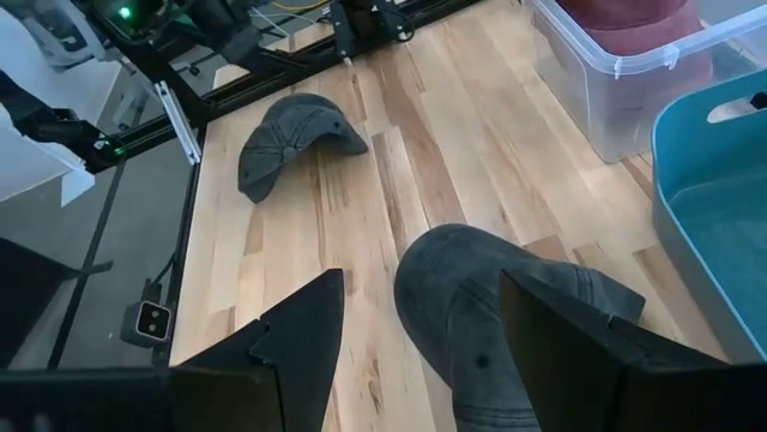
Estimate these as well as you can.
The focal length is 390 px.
> Moving the bin at (719, 205) toward the tub at (623, 83): up or down, as seen in the picture? Return JSON.
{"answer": "up"}
> Which way, right or left, should the tub at (623, 83) be shifted to be centred horizontally in the image? Return JSON.
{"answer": "left"}
> Considering only horizontal position, should the bin at (719, 205) be moved right or left to be centred in the frame? Return JSON.
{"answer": "left"}
> Assess: does a 7 inches forward motion of the gripper take the fingertips past the bin at (719, 205)? Return JSON.
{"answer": false}
